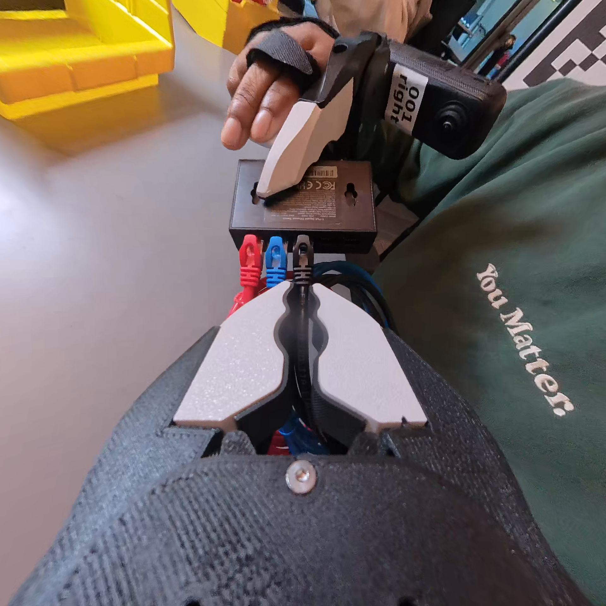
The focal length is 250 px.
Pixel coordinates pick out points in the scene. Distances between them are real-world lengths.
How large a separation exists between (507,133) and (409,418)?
0.34 m

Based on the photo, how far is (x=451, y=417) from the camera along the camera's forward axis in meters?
0.07

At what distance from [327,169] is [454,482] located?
0.16 metres

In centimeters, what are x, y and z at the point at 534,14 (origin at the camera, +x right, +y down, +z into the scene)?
(183.7, -228.5, 201.7)

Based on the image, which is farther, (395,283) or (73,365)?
(395,283)

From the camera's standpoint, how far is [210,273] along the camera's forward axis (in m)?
0.26

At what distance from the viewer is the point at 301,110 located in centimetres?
13.8

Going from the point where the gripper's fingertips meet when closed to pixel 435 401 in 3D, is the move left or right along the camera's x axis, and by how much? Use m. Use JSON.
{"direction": "right", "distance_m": 0.036}

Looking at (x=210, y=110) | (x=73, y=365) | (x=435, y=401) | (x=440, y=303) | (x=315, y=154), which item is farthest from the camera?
(x=210, y=110)

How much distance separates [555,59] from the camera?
46.8 centimetres

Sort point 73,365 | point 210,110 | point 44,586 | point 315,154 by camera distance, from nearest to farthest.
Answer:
point 44,586, point 315,154, point 73,365, point 210,110

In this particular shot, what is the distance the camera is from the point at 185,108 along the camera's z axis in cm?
35.2

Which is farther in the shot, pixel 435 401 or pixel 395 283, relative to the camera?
pixel 395 283

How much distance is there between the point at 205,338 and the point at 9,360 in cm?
17.5

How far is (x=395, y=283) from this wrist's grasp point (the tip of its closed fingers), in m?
0.19

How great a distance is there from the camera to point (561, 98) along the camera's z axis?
0.806ft

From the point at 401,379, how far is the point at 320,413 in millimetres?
26

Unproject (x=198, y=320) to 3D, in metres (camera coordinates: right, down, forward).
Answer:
(-0.094, 0.015, 0.229)

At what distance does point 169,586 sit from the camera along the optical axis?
0.123 ft

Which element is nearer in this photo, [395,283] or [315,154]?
[315,154]

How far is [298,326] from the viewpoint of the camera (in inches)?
5.28

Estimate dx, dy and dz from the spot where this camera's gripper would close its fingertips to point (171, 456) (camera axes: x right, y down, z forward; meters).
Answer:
(-0.029, 0.043, -0.088)

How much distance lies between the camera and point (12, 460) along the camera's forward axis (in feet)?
0.48

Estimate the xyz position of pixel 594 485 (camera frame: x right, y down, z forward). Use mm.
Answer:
(171, 108, 150)

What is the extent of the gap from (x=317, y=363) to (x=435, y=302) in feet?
0.73

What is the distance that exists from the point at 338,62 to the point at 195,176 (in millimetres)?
221

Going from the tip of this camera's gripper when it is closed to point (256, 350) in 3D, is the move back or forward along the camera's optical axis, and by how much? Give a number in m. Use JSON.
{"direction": "back", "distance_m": 0.059}
